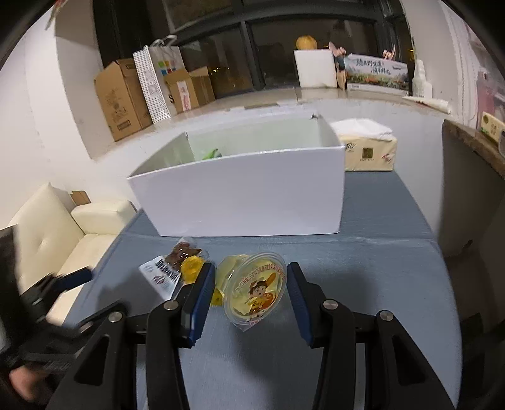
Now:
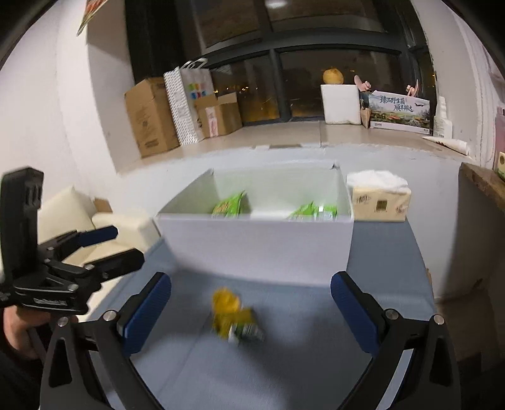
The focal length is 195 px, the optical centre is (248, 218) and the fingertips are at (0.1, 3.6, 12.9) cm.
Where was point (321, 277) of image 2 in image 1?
[317, 222]
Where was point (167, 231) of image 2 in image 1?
[142, 193]
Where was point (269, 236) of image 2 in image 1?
[253, 174]
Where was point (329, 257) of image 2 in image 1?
[323, 194]
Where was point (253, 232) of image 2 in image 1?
[234, 173]
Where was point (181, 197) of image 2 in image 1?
[155, 160]
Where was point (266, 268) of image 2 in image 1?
[253, 218]
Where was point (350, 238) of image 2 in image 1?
[343, 175]
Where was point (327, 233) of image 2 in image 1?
[317, 163]
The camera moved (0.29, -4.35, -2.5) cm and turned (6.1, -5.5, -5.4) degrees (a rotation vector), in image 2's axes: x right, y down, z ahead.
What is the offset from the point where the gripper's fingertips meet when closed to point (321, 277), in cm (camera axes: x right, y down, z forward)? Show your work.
Match in image 1: (317, 222)
Lens distortion: too large to triangulate
Depth by eye ≈ 24.2 cm
Right of the camera ≈ 9.8 cm
Down from the camera ≈ 8.0 cm
Offset = (right, down, depth) - fingertips = (9.8, 8.0, 24.2) - (0.1, 3.6, 12.9) = (9.7, 4.4, 11.3) cm
Would closing now pinch that exact spot? no
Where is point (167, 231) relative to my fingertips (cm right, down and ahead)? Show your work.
Match in image 1: (142, 193)
Lens distortion: too large to triangulate
Depth by eye ≈ 28.3 cm
Right of the camera ≈ -12.6 cm
Down from the camera ≈ 2.0 cm
Offset = (right, down, depth) - fingertips = (-12.6, 2.0, 28.3) - (0.1, 3.6, 12.9) = (-12.7, -1.6, 15.4) cm
Would closing now pinch that exact spot? no
